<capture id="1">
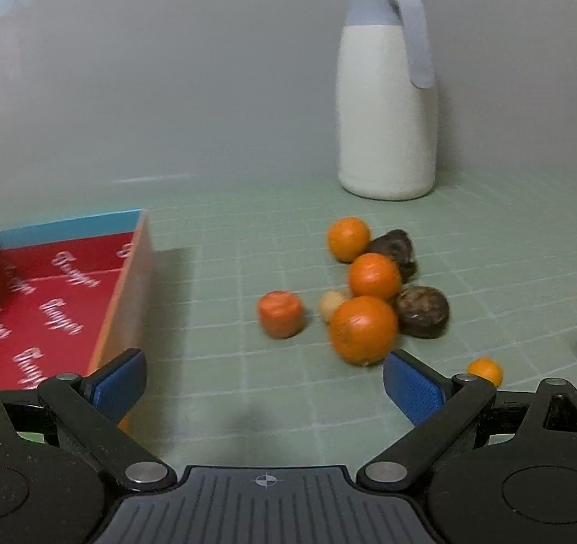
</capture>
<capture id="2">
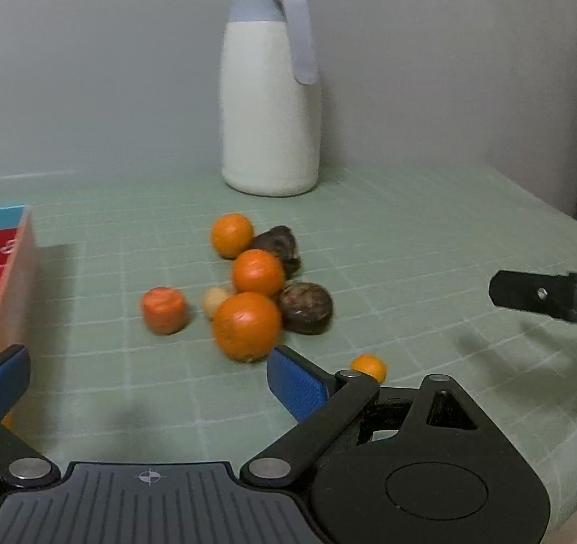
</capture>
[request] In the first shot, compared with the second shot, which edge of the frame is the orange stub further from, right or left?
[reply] left
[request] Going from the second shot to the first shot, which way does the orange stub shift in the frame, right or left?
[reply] right
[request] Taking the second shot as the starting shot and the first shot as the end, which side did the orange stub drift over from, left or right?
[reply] left
